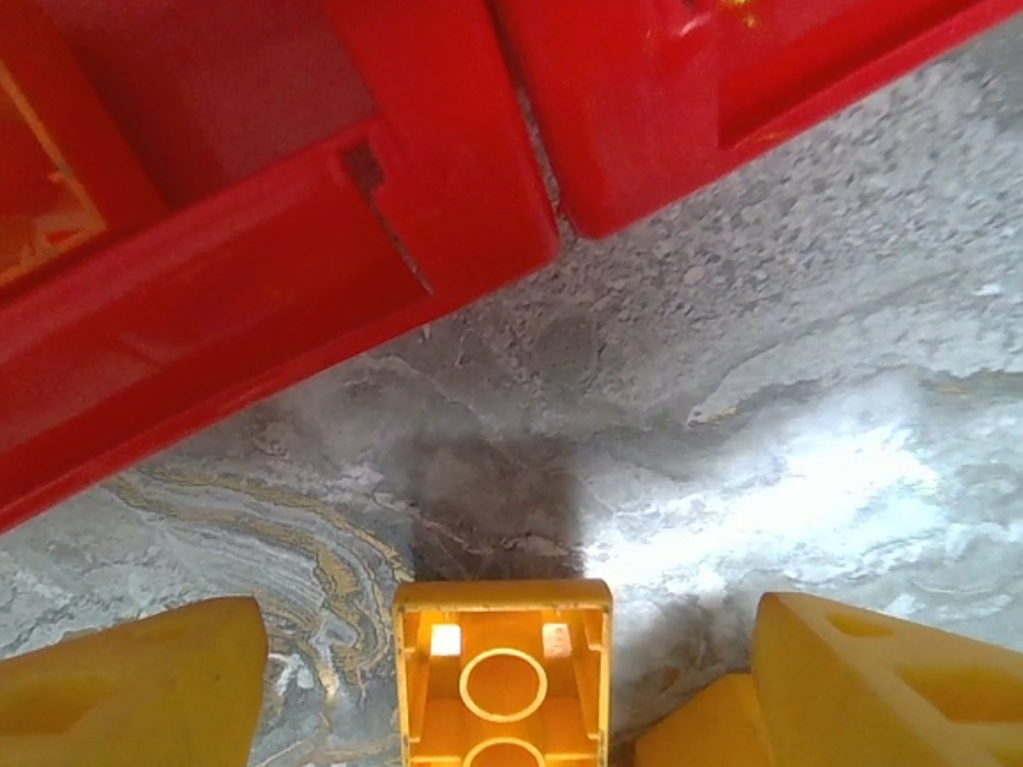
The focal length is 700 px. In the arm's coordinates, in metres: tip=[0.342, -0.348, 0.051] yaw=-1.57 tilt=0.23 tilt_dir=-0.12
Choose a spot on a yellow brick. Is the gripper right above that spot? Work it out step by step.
Yellow brick: pixel (502, 691)
Going straight down, the gripper lands at: (503, 590)
Offset right in the image ≈ 0.000 m
Offset up in the image ≈ -0.015 m
Image right, in the arm's axes = (cos(yaw), sin(yaw)) = (cos(-1.57), sin(-1.57)) = (0.001, -1.000)
Image up, in the arm's axes = (-sin(yaw), cos(yaw)) = (1.000, 0.001)
Move = offset right * image right + offset up * image up = 0.000 * (0.001, -1.000) + (-0.015) * (1.000, 0.001) = (-0.015, 0.000) m
New position = tip + move = (0.342, -0.348) + (-0.015, 0.000) = (0.327, -0.348) m
Distance to move = sqrt((-0.015)^2 + 0.000^2) = 0.015 m
Lined up (within 0.02 m)? 0.015 < 0.02, so yes
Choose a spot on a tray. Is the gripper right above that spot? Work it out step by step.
Tray: pixel (276, 285)
Going straight down, the gripper lands at: (503, 590)
Offset right in the image ≈ -0.023 m
Offset up in the image ≈ 0.049 m
Image right, in the arm's axes = (cos(yaw), sin(yaw)) = (cos(-1.57), sin(-1.57)) = (0.001, -1.000)
Image up, in the arm's axes = (-sin(yaw), cos(yaw)) = (1.000, 0.001)
Move = offset right * image right + offset up * image up = -0.023 * (0.001, -1.000) + 0.049 * (1.000, 0.001) = (0.049, 0.023) m
New position = tip + move = (0.342, -0.348) + (0.049, 0.023) = (0.391, -0.325) m
Distance to move = sqrt(0.049^2 + 0.023^2) = 0.054 m
Lined up (within 0.02 m)? 0.054 >= 0.02, so no
